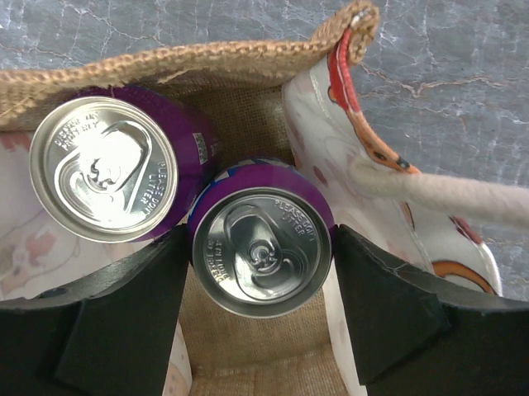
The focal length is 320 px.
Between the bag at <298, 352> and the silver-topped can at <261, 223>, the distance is 18.6 centimeters.
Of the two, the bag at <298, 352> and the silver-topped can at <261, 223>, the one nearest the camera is the silver-topped can.
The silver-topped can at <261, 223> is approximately 6.0 centimeters in width.
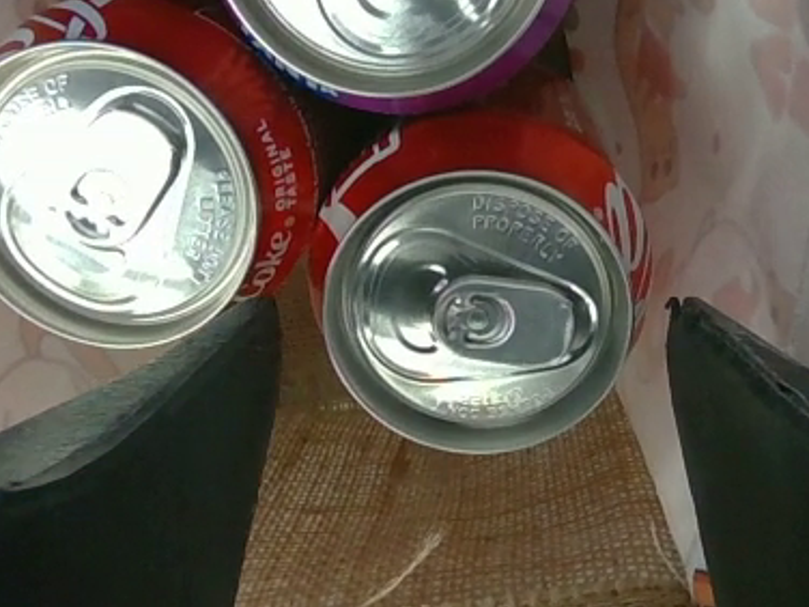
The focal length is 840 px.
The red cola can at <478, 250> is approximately 6.1 centimeters in width.
